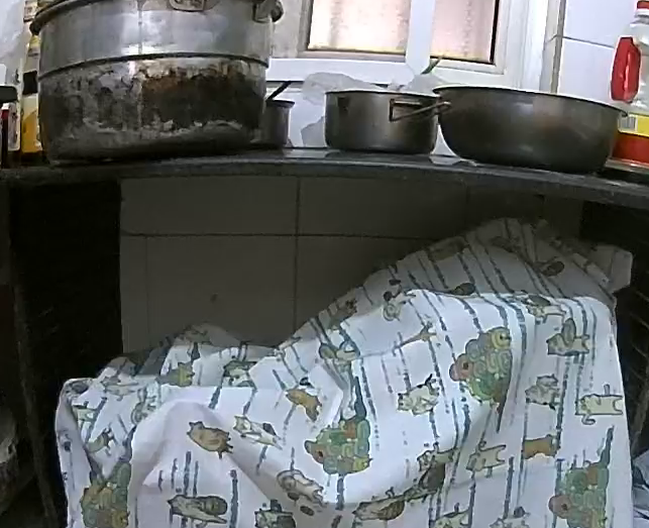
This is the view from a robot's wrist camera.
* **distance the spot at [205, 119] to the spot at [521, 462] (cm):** 46.7
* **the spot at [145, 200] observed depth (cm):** 97.6
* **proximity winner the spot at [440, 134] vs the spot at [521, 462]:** spot at [521, 462]
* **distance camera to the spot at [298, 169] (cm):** 57.5
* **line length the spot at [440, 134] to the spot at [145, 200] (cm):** 46.6
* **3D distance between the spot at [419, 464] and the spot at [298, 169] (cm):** 29.1
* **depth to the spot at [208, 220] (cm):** 97.1
